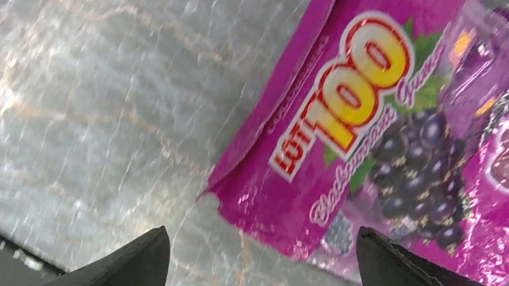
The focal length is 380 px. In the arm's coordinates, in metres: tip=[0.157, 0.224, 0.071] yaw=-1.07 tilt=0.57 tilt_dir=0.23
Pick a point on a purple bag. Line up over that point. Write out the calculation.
Purple bag: at (428, 133)
Spot straight below the gripper: (257, 224)
Offset right in the image ~ 0.072 m
Offset up in the image ~ 0.037 m
Image right, in the arm's axes = (cos(yaw), sin(yaw)) = (cos(-1.07), sin(-1.07)) = (0.480, -0.877)
Image up, in the arm's axes = (-sin(yaw), cos(yaw)) = (0.877, 0.480)
Move = offset right * image right + offset up * image up = 0.072 * (0.480, -0.877) + 0.037 * (0.877, 0.480) = (0.067, -0.045) m
Goal = tip + move = (0.157, 0.224) + (0.067, -0.045) = (0.224, 0.179) m
Length of the move = sqrt(0.067**2 + (-0.045)**2) = 0.081 m
Already lined up (within 0.02 m)? 0.081 >= 0.02, so no
